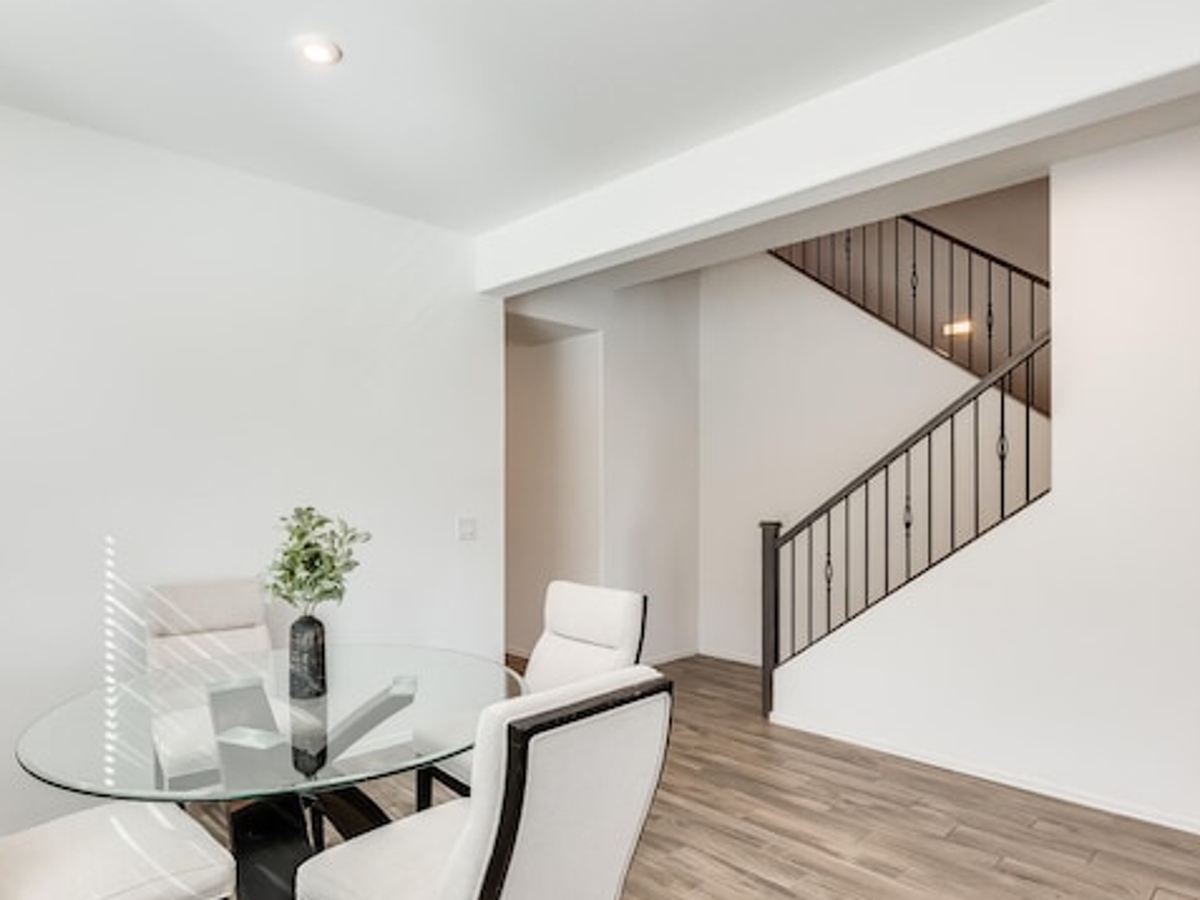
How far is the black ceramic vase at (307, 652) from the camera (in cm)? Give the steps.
Opposite edges: (307, 613), (307, 700)
Real span ≈ 25.8 cm
Apparent span = 700 − 613 = 87 px
Focal length ≈ 760 px
Depth = focal length × real span / apparent span = 760 × 25.8 / 87 = 225.4 cm
